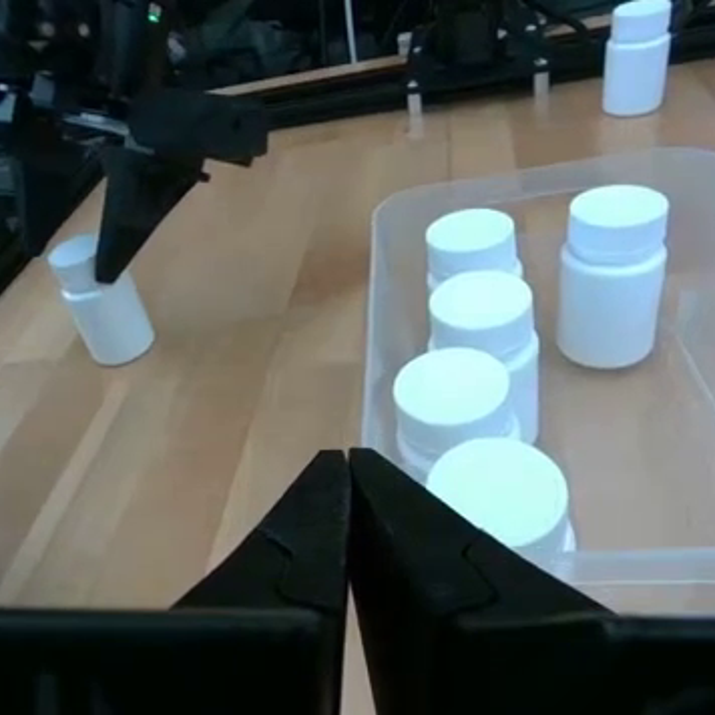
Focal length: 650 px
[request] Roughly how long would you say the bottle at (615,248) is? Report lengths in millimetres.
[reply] 79
